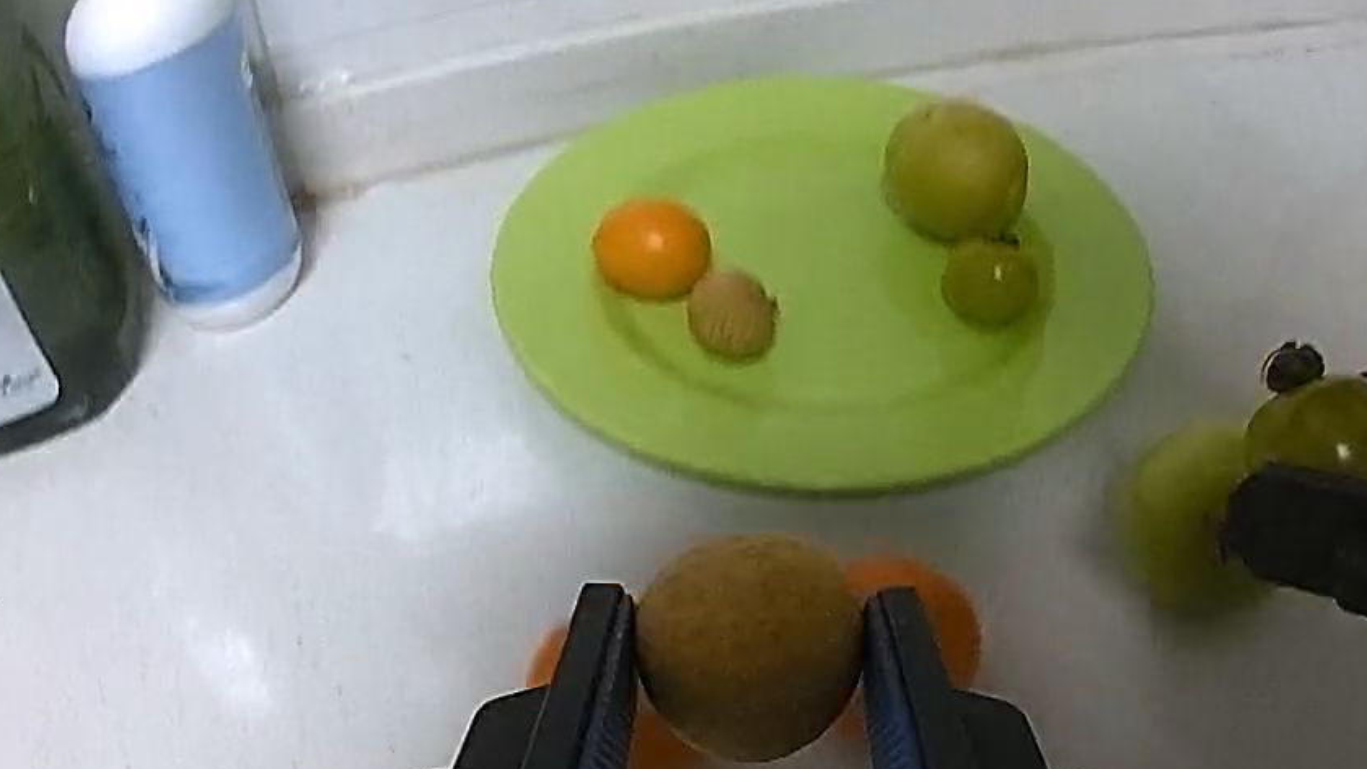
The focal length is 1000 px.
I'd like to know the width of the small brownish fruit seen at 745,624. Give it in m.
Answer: I'd say 0.025 metres.
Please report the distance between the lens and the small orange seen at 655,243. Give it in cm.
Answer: Close to 31.5 centimetres.
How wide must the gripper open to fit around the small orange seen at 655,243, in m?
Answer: It's about 0.038 metres across.
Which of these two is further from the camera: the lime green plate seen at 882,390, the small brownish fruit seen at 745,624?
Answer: The more distant is the lime green plate.
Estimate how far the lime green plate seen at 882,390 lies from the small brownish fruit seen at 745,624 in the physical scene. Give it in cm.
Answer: Approximately 19.7 centimetres.
